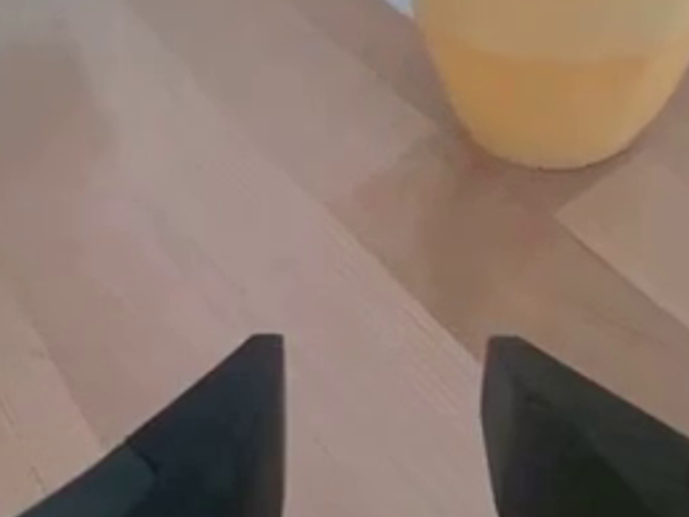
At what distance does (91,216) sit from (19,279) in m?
0.030

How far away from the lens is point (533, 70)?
0.721 feet

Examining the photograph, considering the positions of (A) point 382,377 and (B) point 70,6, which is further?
(B) point 70,6

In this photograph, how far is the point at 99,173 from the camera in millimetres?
287

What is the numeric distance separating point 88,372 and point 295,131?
10.4cm

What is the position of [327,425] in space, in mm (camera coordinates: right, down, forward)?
(-5, 43, 223)

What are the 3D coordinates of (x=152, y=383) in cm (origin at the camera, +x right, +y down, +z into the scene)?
(-5.3, 3.4, 23.7)

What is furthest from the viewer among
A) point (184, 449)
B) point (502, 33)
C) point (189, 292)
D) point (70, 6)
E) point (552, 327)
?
point (70, 6)

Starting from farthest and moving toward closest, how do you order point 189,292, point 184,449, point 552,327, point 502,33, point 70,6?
point 70,6 > point 189,292 > point 552,327 > point 502,33 > point 184,449

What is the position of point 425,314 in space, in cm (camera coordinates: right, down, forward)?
(2.2, 1.5, 23.9)

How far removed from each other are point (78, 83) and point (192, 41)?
1.78 inches

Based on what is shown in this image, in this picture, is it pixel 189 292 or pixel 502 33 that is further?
pixel 189 292

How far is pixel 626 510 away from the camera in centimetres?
6.9

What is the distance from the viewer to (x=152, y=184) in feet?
0.922

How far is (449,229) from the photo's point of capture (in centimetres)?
25.6

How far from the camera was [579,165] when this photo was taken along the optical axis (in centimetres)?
25.9

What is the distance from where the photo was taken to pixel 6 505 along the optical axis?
0.722 ft

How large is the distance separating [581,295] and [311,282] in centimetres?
7.5

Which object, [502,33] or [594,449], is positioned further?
[502,33]

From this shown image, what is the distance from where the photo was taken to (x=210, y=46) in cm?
31.9

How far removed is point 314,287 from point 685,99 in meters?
0.131

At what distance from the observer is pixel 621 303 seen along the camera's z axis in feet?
0.768

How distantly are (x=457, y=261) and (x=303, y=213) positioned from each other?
0.164ft
